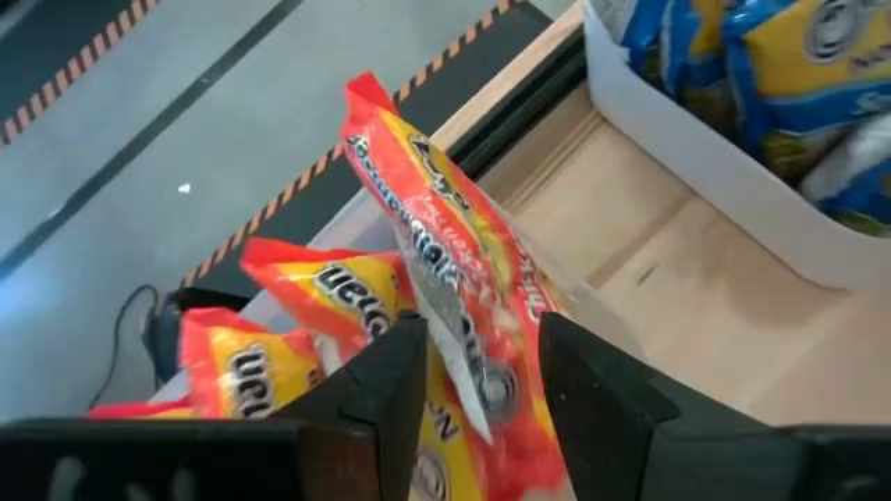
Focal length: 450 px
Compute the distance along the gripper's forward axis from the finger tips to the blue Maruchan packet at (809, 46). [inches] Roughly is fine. 3 inches
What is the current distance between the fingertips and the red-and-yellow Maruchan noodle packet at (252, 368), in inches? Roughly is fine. 4 inches
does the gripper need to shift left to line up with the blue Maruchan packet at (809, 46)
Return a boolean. false
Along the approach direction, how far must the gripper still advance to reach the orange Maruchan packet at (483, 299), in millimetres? 35 millimetres
